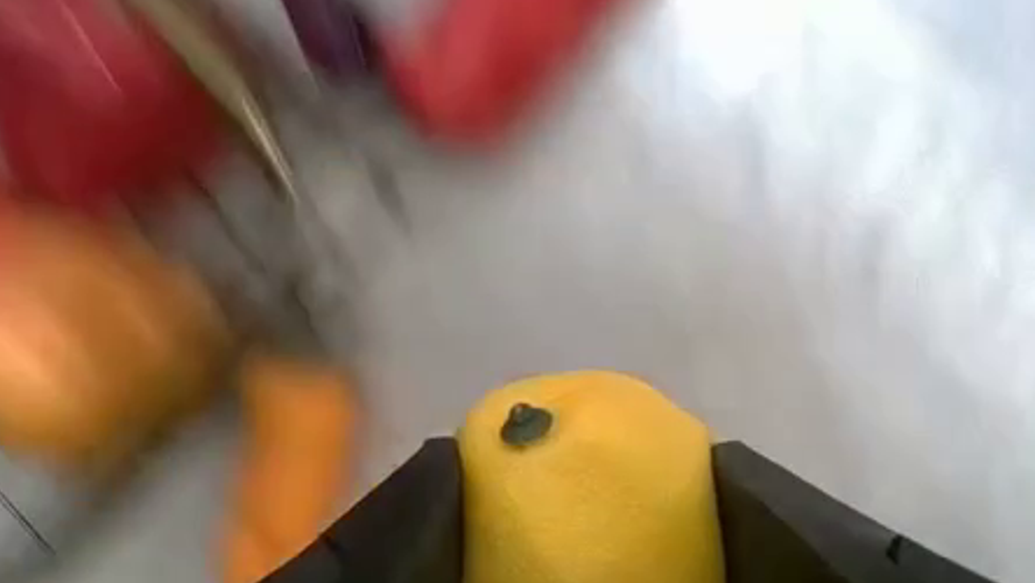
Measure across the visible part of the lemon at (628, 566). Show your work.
Physical span ~ 3.2 cm
Edge pixels: (465, 566), (723, 566)
Span in pixels = 723 - 465 = 258 px
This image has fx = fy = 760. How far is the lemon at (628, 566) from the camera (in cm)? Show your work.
Distance = focal length * physical span / span in pixels = 760 * 3.2 / 258 = 9.4 cm
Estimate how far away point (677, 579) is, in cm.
9.0
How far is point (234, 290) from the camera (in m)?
0.260
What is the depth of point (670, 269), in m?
0.227
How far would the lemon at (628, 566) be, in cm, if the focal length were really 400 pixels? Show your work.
Distance = focal length * physical span / span in pixels = 400 * 3.2 / 258 = 5.0 cm
